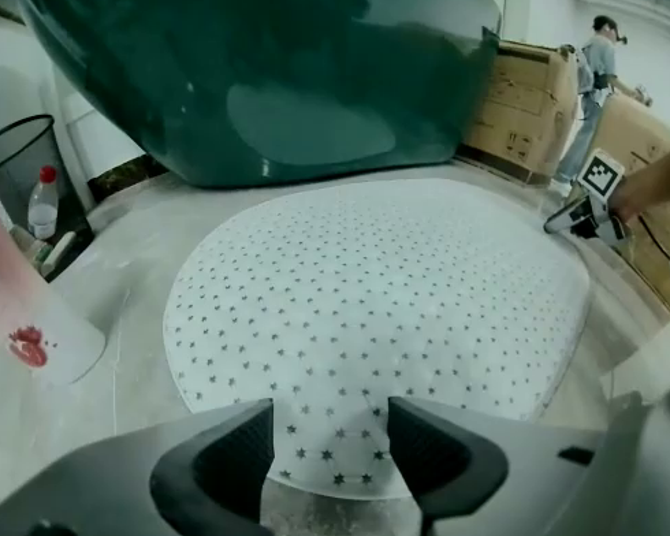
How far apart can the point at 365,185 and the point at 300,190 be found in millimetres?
125

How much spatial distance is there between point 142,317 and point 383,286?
0.755ft

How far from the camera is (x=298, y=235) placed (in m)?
0.25

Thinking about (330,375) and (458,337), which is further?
(458,337)

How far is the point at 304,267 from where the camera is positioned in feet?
0.67

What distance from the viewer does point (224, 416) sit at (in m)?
0.07

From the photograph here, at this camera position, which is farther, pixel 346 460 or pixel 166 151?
pixel 166 151

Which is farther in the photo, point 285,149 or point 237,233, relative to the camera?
point 285,149

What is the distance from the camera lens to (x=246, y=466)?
0.210ft

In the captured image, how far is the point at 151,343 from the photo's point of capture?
5.11 inches

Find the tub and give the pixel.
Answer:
(268, 55)

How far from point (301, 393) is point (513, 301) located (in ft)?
0.73

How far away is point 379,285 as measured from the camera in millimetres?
186

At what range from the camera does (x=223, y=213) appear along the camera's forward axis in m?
0.30

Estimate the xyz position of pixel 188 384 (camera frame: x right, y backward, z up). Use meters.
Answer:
(-0.101, -0.109, -0.077)

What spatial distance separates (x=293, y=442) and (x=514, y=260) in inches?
12.84

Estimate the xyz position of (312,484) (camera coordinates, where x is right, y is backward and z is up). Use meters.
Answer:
(-0.012, -0.072, -0.111)

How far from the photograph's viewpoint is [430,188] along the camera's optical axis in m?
0.41
